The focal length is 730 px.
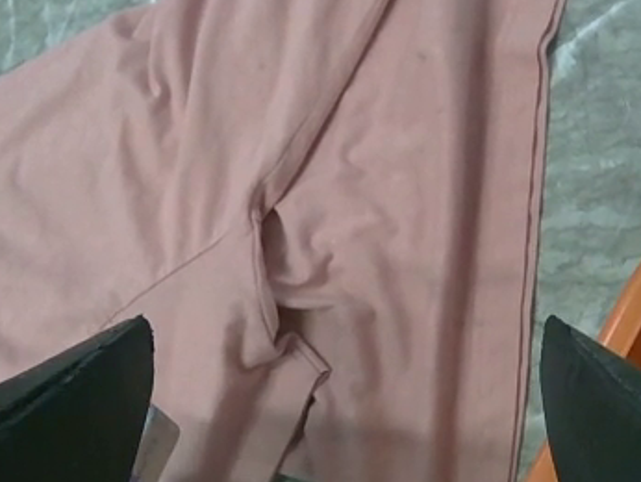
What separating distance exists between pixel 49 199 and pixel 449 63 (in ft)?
0.94

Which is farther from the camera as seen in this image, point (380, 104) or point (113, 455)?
point (380, 104)

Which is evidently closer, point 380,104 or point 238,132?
point 380,104

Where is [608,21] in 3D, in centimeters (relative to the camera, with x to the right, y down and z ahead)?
(14.7, -11.2, 36.3)

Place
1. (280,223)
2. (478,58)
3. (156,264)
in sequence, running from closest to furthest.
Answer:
1. (478,58)
2. (280,223)
3. (156,264)

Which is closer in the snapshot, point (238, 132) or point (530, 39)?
point (530, 39)

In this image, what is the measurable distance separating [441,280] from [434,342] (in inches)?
1.28

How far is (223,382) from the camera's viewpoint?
432mm

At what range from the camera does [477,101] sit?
15.22 inches

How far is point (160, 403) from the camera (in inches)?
17.67

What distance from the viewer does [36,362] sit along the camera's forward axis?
19.48 inches

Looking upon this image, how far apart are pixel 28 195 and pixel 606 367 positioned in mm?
475

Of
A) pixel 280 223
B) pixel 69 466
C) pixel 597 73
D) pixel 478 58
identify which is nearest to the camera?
pixel 69 466

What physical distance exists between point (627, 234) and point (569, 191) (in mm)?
35

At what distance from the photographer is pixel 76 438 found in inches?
4.46

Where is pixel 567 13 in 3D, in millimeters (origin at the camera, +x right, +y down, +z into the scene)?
(129, -118, 372)

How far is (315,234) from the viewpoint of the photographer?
41.8 cm

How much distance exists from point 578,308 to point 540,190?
0.06 meters

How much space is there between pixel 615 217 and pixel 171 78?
0.926 feet

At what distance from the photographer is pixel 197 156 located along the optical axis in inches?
17.94

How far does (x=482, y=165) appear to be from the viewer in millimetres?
382

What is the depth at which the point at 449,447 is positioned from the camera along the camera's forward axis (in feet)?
1.22

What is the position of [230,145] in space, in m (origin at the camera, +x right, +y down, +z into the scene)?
(-0.054, -0.058, 0.447)
